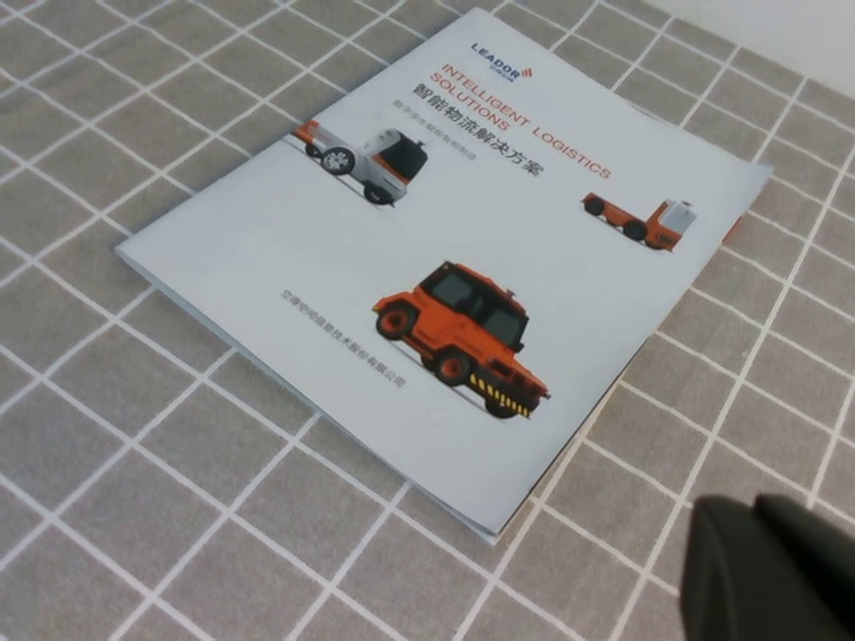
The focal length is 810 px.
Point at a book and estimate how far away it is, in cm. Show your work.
Pixel: (454, 255)
Opposite edges: (317, 116), (632, 357)
Size in the image = sqrt((632 - 317)^2 + (357 - 116)^2) = 397 px
Actual size ≈ 21.5 cm
Depth = focal length * actual size / size in the image = 810 * 21.5 / 397 = 43.9 cm
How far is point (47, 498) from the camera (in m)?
0.309
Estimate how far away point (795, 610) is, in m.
0.084
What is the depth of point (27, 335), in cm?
34.7
